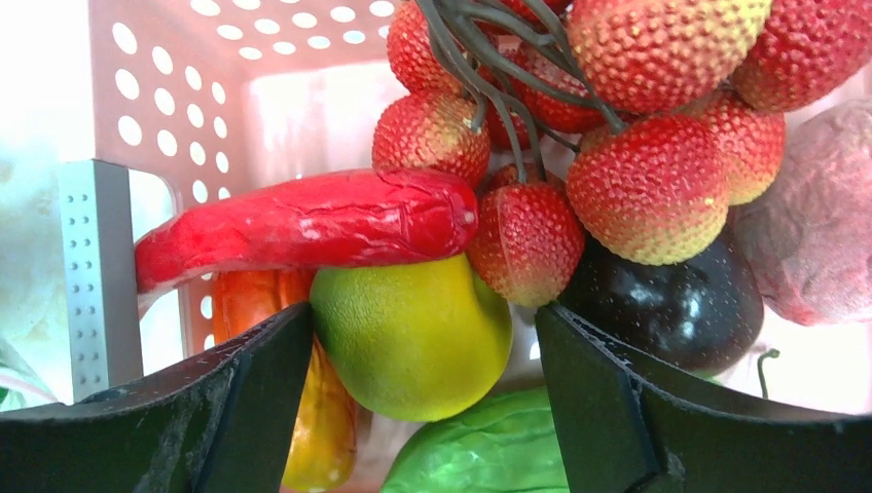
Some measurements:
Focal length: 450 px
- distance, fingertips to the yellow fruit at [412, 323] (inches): 0.9
